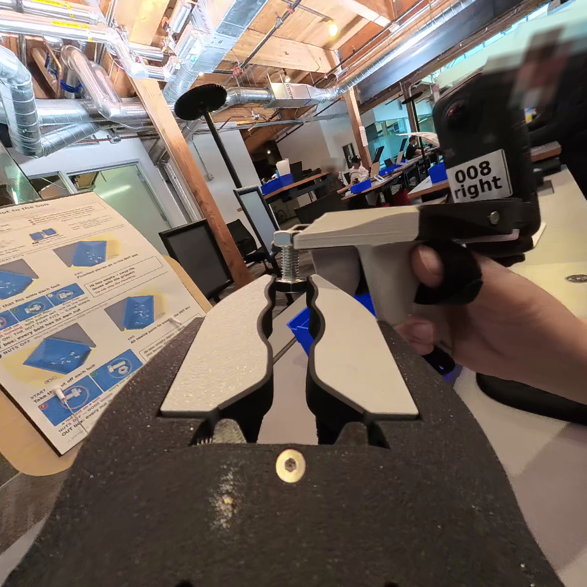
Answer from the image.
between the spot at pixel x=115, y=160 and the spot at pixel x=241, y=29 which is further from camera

the spot at pixel x=115, y=160

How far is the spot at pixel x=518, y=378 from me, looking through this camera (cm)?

about 16 cm

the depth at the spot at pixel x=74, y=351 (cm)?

about 38 cm

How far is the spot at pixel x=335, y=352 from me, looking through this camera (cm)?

about 8 cm

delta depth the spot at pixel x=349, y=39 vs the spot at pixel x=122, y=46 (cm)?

about 281 cm

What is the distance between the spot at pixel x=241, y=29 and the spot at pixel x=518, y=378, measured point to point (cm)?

about 343 cm

